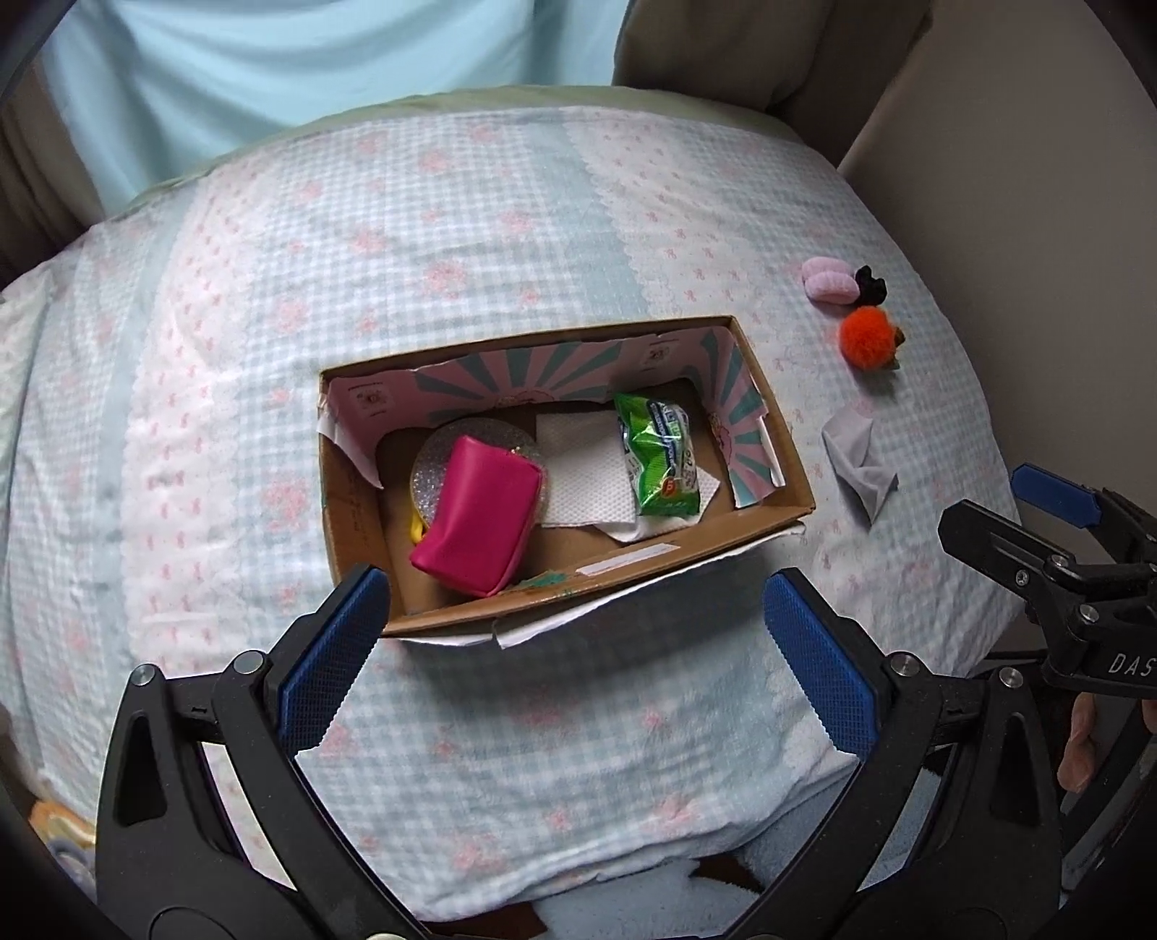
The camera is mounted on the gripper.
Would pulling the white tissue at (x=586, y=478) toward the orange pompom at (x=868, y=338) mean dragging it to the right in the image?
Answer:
yes
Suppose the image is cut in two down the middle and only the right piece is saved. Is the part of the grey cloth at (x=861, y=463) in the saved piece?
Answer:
yes
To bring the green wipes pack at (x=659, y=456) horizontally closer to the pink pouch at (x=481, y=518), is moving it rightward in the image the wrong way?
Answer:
yes
